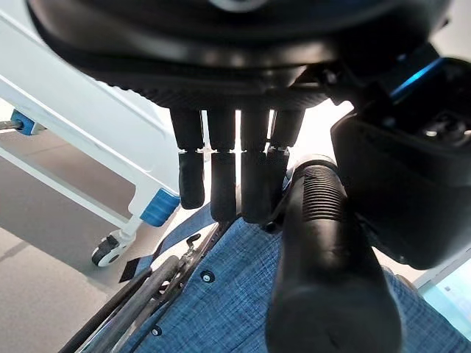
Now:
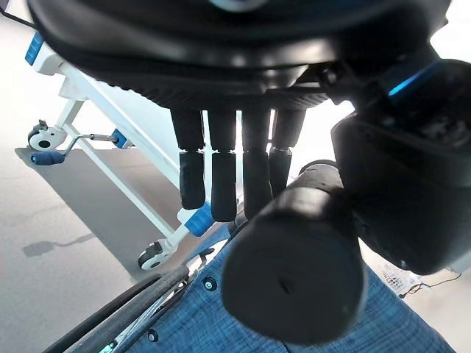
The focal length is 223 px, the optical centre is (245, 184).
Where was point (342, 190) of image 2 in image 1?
on the gripper
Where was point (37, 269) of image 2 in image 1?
out of view
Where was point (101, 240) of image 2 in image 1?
[38, 246]
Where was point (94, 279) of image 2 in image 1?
[43, 292]
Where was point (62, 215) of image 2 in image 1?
out of view
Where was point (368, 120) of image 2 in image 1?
on the gripper
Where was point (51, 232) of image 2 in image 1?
out of view
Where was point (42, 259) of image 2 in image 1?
out of view
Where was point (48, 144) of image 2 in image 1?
out of view
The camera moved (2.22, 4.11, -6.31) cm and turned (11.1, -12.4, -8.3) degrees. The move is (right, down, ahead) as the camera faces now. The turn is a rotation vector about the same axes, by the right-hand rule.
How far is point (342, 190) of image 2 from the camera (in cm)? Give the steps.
Match in image 1: it moves with the camera, so can't triangulate
Depth ≈ 7.8 cm
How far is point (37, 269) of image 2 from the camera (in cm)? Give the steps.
Match in image 1: out of view, so can't triangulate
Depth ≈ 61.9 cm
